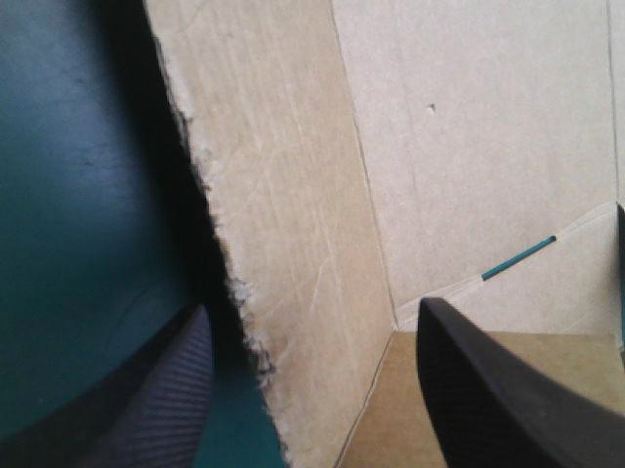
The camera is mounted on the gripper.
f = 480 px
Prompt: Is the separation between pixel (106,43) and the camera under 0.11 m?
Response: Nope.

Prompt: How far away does pixel (556,276) sit from the point where this was shot? A rough figure will do.
Response: 0.27 m.

Prompt: Work out how far pixel (466,120) is from the camera's viewpoint. A rough figure will do.
Response: 0.22 m.

Prompt: Looking at this photo, would you say pixel (455,209) is nearer to the camera than pixel (596,252)?
Response: Yep.

